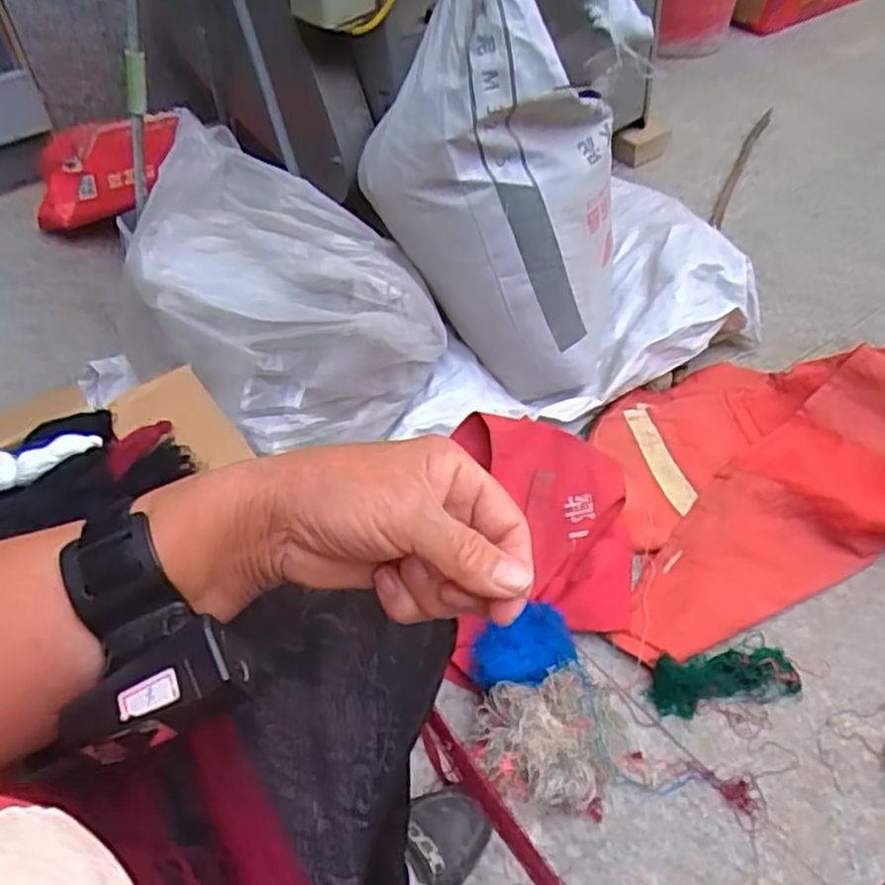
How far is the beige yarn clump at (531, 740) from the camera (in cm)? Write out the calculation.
Edge pixels: (569, 668), (569, 812)
Actual size ≈ 14.3 cm
Apparent size = 812 - 668 = 144 px
Focal length ≈ 750 px
Distance = focal length * actual size / apparent size = 750 * 14.3 / 144 = 74.5 cm
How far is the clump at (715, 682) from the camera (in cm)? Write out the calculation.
Edge pixels: (647, 690), (798, 675)
Actual size ≈ 16.7 cm
Apparent size = sqrt((798 - 647)^2 + (690 - 675)^2) = 152 px
Distance = focal length * actual size / apparent size = 750 * 16.7 / 152 = 82.4 cm
